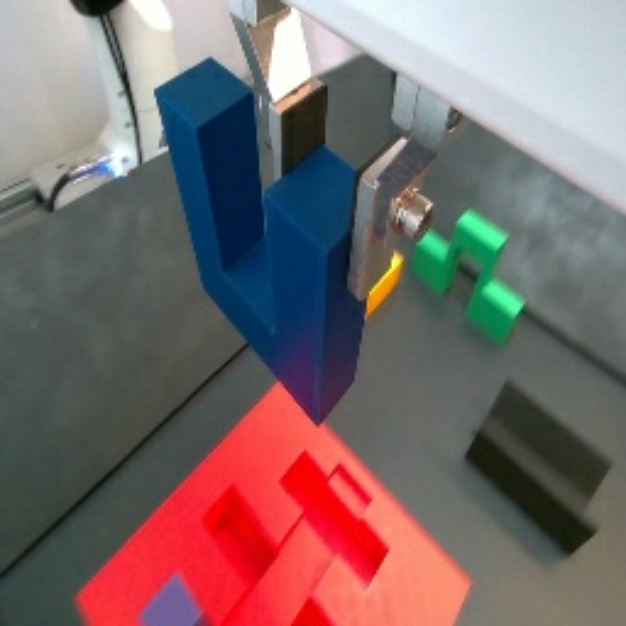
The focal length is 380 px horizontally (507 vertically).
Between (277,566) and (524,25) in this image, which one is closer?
(524,25)

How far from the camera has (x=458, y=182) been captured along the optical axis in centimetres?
63.2

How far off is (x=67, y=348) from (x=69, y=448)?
7.7 centimetres

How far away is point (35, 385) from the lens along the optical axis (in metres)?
0.373

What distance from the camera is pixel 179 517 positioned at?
339 mm

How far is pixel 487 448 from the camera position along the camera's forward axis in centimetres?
41.1

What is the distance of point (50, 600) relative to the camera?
350mm

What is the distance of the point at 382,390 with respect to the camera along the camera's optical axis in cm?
48.9

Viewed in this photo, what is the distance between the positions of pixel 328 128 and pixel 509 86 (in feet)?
1.888

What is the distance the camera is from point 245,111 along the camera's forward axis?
0.541 ft

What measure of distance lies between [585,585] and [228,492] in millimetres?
358

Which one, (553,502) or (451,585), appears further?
(553,502)

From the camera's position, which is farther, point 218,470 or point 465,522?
point 465,522

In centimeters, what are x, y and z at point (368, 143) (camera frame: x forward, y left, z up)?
(65.3, -10.7, 22.1)

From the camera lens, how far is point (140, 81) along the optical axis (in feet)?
1.735

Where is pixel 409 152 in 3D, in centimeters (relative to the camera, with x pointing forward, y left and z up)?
(11.1, -3.0, 3.5)

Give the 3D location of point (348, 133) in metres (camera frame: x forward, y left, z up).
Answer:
(0.627, -0.070, 0.225)

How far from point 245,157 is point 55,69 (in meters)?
0.797

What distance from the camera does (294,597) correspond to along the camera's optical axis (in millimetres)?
319

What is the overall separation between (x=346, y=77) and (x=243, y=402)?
43.1 centimetres

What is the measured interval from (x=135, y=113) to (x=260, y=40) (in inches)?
20.29

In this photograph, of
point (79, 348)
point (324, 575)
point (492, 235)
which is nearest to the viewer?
point (324, 575)

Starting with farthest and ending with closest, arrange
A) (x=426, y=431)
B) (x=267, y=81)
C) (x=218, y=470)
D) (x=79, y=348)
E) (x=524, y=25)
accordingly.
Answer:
(x=426, y=431)
(x=79, y=348)
(x=218, y=470)
(x=267, y=81)
(x=524, y=25)
